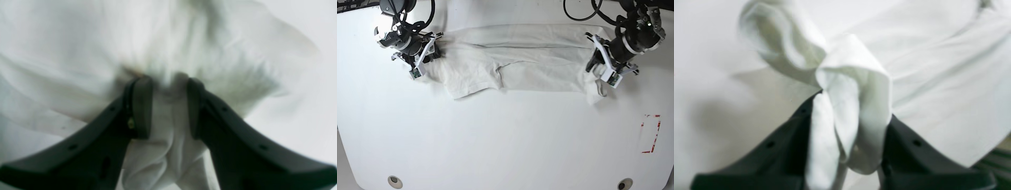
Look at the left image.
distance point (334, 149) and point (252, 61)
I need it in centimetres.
12.8 centimeters
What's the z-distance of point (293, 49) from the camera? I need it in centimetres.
11.2 centimeters
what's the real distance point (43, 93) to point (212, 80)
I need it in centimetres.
13.8 centimeters
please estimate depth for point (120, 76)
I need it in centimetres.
11.5 centimeters
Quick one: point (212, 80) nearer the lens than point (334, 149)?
yep
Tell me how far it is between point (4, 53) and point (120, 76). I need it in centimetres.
8.9 centimeters
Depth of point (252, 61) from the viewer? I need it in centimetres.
10.9 centimeters
